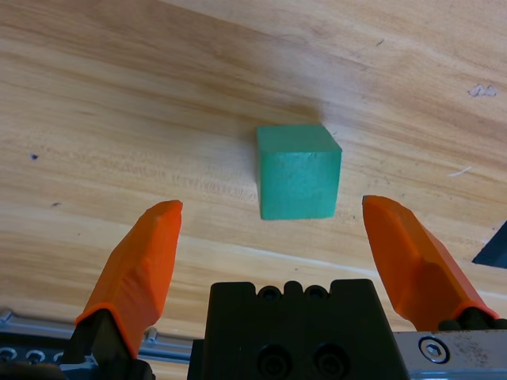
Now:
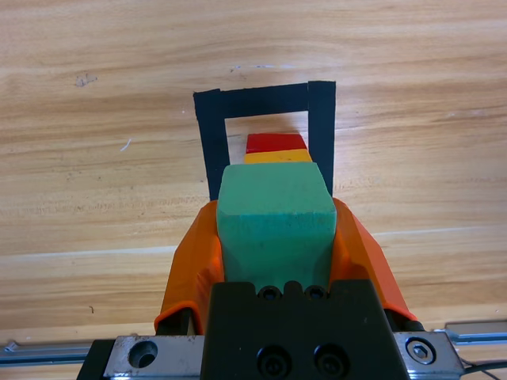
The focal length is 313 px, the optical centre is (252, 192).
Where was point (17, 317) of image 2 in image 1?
[179, 307]
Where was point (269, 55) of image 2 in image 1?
out of view
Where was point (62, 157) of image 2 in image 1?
[384, 160]
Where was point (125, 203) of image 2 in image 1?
hidden
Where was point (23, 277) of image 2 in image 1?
[223, 269]
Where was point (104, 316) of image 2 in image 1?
hidden
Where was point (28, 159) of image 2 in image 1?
[345, 150]
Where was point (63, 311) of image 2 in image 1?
hidden
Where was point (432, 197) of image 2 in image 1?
out of view
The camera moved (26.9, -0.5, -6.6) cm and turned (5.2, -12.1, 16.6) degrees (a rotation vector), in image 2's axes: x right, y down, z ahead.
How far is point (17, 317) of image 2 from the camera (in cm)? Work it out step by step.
In image 1: (179, 307)
Lens distortion: small
Without the rotation = (179, 307) rotated by (-5.2, 12.1, -16.6) degrees = (285, 345)
Parallax in x = 285 - 17 = 268 px
Pixels from centre = 285 - 252 = 33 px
Depth = (focal length * move right - pixels from centre * move ahead) / parallax = (313 * 26.9 - 33 * (-6.6)) / 268 = (8419.7 - (-217.8)) / 268 = 8637.5 / 268 = 32.2 cm
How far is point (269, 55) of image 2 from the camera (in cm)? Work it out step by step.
In image 1: out of view, so can't triangulate
Depth: about 21.4 cm
